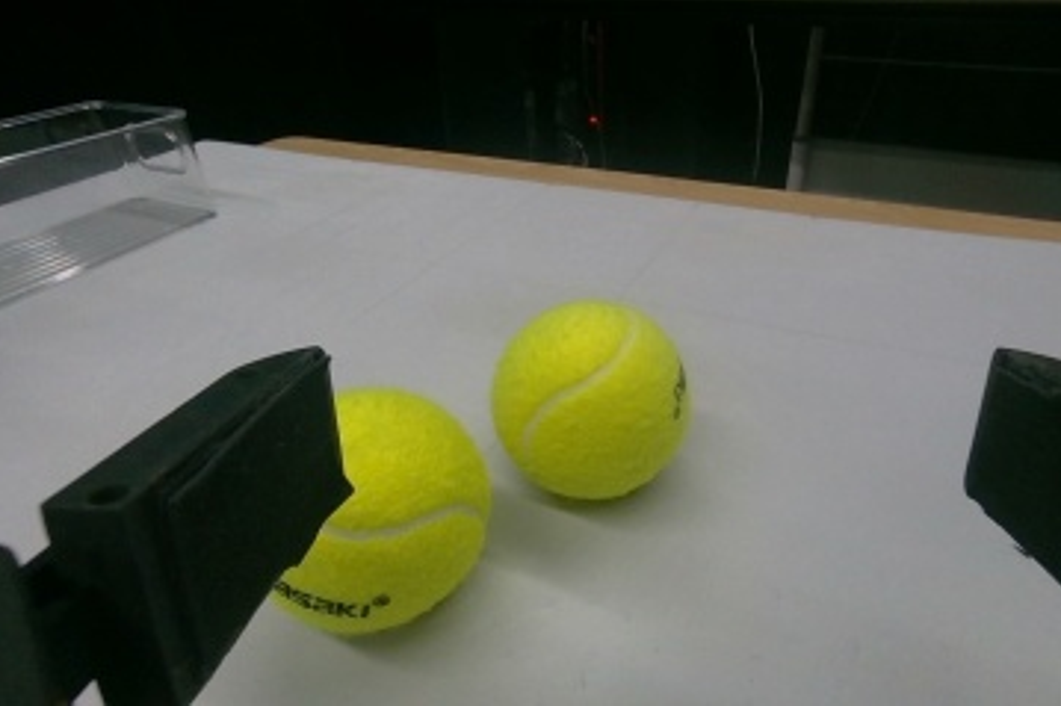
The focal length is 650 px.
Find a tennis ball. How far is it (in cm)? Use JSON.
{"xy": [388, 562], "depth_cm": 15.3}
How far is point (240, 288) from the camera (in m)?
0.365
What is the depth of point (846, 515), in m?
0.214
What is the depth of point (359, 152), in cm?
63.9
